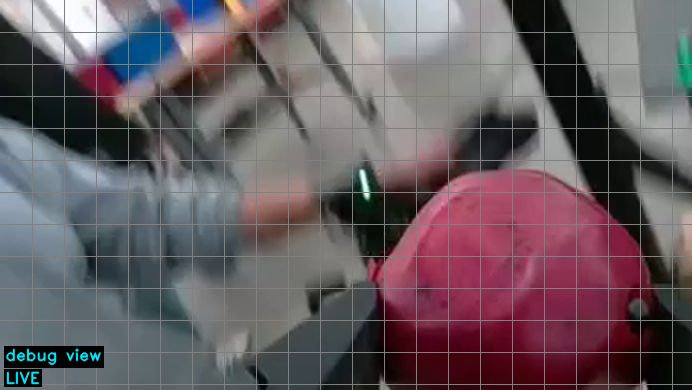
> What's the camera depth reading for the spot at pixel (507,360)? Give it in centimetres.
9.0
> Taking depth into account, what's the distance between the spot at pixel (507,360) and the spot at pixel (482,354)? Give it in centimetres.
0.4
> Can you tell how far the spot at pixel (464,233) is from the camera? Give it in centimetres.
9.9
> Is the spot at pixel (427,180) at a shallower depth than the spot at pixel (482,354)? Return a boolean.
false
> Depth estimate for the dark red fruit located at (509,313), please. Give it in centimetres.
9.0
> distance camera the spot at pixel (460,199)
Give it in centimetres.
10.5
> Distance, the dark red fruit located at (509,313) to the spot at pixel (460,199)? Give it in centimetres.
2.2
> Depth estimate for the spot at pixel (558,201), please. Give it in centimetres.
10.0
